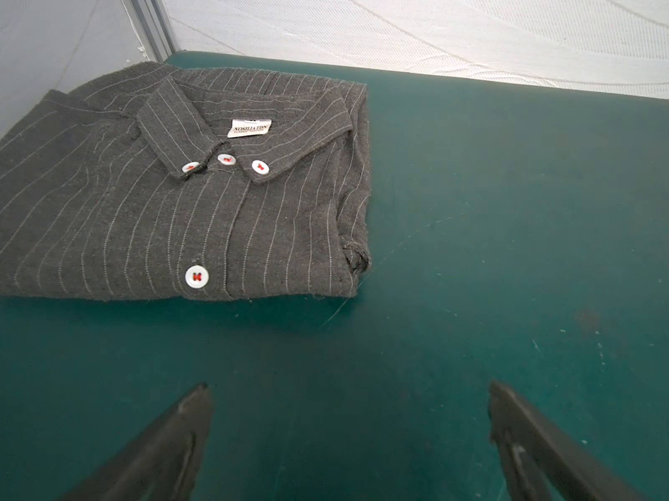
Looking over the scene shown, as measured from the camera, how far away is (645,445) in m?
0.133

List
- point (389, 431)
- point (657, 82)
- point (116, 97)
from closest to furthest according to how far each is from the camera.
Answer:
point (389, 431) → point (116, 97) → point (657, 82)

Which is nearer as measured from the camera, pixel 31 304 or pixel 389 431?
pixel 389 431

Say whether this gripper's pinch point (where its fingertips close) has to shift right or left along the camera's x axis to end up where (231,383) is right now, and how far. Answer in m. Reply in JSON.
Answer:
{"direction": "left", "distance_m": 0.059}

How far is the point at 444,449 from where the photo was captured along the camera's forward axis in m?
0.135

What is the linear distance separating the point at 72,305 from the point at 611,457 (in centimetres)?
30.4

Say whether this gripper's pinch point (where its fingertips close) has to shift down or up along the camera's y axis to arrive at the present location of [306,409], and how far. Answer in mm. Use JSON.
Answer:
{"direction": "down", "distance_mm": 27}

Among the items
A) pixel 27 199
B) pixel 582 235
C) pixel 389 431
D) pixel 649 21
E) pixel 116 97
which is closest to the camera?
pixel 389 431

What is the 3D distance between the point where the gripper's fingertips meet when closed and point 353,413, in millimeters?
58

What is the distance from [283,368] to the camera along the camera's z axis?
158 millimetres

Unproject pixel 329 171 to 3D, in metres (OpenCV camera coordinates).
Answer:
(-0.003, -0.055, 0.210)

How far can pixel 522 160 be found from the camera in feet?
0.826

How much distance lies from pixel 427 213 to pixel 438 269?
0.048 metres

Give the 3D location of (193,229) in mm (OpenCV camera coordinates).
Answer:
(-79, -11, 163)

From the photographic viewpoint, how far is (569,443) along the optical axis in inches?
2.65

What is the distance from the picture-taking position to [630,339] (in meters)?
0.161

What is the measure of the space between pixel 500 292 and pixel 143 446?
19.0 cm

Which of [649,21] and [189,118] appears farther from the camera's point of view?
[649,21]

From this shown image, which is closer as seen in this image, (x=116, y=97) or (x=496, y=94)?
(x=116, y=97)

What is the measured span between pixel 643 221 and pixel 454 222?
6.13 inches

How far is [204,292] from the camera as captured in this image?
0.157 metres

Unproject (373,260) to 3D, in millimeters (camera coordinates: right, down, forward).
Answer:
(28, 6, 194)

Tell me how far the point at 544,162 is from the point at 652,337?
0.512 feet

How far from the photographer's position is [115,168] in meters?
0.191

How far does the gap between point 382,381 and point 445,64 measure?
0.360m

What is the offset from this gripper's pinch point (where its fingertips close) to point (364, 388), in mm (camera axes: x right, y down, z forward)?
(12, 20, 56)

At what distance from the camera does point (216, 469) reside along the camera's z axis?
13.4 cm
